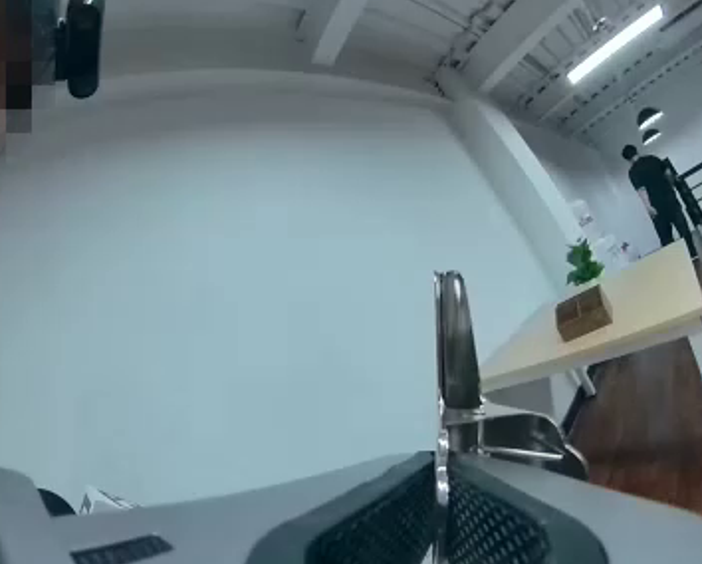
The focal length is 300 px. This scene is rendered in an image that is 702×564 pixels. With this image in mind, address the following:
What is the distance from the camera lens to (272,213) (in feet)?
4.185

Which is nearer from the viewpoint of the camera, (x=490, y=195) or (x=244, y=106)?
(x=244, y=106)

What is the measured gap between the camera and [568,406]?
141.4 centimetres

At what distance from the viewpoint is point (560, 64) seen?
259.4cm

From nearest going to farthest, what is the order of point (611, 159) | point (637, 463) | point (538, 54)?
point (637, 463) → point (538, 54) → point (611, 159)

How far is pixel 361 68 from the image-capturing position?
181.7 cm

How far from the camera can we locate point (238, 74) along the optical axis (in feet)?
4.571

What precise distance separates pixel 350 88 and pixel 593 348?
1942mm

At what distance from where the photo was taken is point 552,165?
298.7cm

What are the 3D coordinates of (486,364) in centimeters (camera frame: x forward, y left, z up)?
(123.4, -60.6, -38.0)

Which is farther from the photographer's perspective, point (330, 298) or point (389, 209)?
point (389, 209)

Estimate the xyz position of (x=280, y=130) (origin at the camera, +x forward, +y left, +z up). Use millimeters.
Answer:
(1484, 378, 751)

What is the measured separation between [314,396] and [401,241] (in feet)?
2.763

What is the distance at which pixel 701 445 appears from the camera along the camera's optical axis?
55.1 cm

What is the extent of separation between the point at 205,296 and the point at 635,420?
2.032 m

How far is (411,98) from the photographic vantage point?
2048 millimetres

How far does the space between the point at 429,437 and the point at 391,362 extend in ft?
1.133

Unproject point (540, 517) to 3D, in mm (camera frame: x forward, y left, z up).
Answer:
(51, -43, -59)

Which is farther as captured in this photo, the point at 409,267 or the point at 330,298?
the point at 409,267

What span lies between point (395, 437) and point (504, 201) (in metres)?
1.934

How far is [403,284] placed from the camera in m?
1.371

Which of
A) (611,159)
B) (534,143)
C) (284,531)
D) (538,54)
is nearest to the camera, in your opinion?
(284,531)

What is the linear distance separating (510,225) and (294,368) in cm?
181.2
